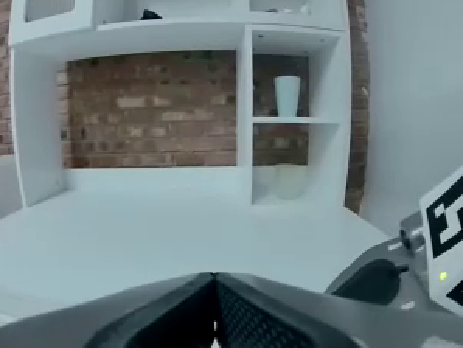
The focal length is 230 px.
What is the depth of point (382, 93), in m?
0.836
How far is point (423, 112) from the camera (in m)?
0.642
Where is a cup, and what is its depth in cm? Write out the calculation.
Pixel: (286, 95)
Edge pixels: (287, 75), (287, 117)
Apparent size = 117 - 75 = 42 px
Real size: about 12.6 cm
Distance from the camera = focal length * real size / apparent size = 230 * 12.6 / 42 = 69.0 cm
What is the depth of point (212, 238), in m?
0.483
